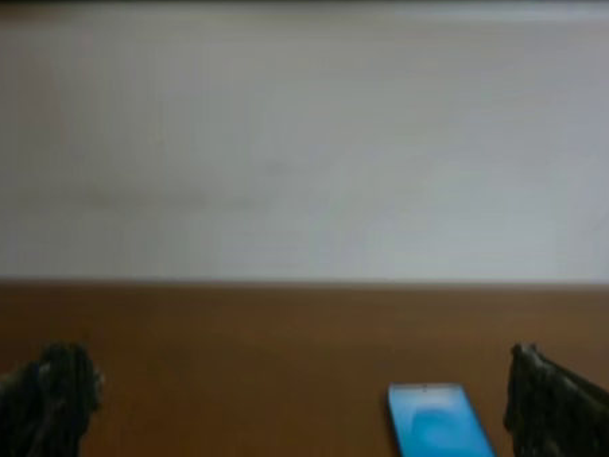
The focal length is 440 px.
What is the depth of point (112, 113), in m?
0.585
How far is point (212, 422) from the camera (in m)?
0.394
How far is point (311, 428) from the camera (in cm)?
38.9
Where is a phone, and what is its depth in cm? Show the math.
Position in the image: (438, 430)
Opposite edges: (392, 420), (477, 420)
Size in pixels = 477 - 392 = 85 px
Real size ≈ 7.5 cm
Depth = focal length · real size / size in pixels = 440 · 7.5 / 85 = 38.8 cm
